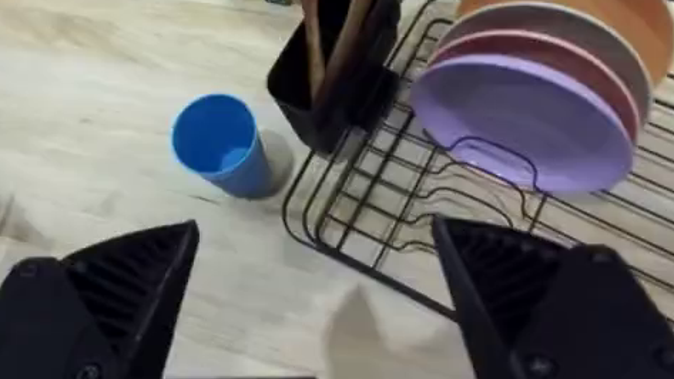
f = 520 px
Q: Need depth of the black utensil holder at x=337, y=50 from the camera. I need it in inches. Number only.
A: 17.2
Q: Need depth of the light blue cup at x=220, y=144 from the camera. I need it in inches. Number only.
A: 20.7
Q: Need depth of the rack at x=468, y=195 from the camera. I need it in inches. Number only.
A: 19.9
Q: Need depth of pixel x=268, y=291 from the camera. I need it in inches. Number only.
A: 19.8
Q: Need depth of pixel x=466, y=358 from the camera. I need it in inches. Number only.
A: 18.6
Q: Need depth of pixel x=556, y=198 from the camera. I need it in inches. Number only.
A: 19.8
